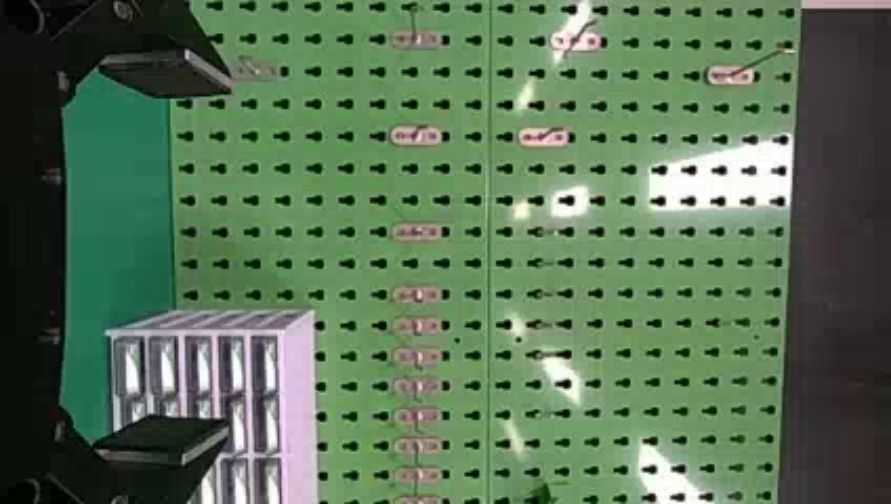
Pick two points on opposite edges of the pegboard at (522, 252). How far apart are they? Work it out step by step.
Real size ~ 99.2 cm
Edge pixels: (175, 252), (789, 252)
Apparent size = 789 - 175 = 614 px
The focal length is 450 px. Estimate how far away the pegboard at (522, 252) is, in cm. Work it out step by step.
Distance from the camera = focal length * real size / apparent size = 450 * 99.2 / 614 = 72.7 cm
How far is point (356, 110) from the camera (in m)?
0.706
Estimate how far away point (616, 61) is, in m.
0.712
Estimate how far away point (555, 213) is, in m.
0.725
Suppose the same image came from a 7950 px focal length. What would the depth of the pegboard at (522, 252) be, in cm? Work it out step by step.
Distance from the camera = focal length * real size / apparent size = 7950 * 99.2 / 614 = 1284.4 cm
